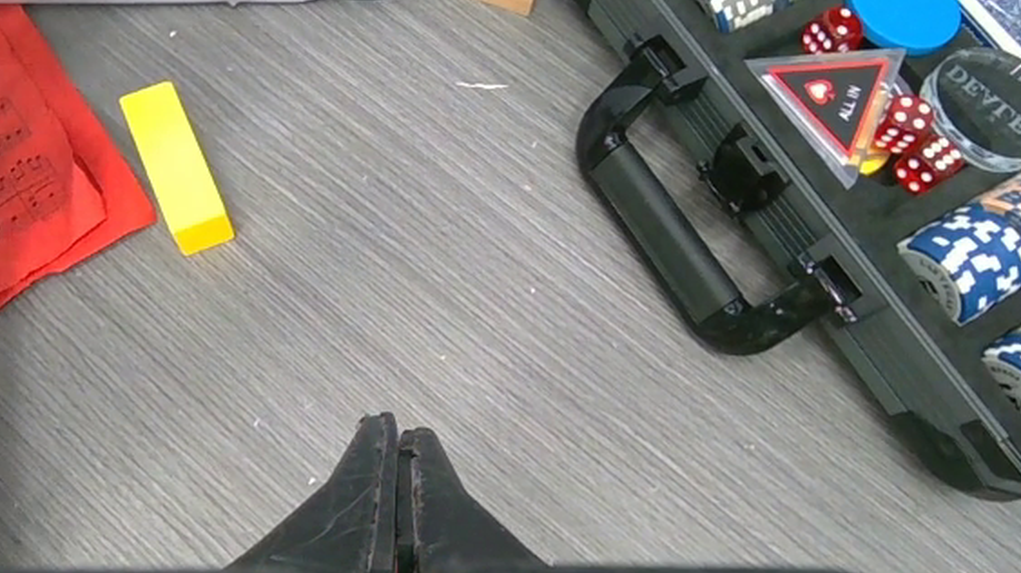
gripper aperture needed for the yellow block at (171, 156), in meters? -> 0.026 metres
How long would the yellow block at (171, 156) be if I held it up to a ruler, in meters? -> 0.078 metres
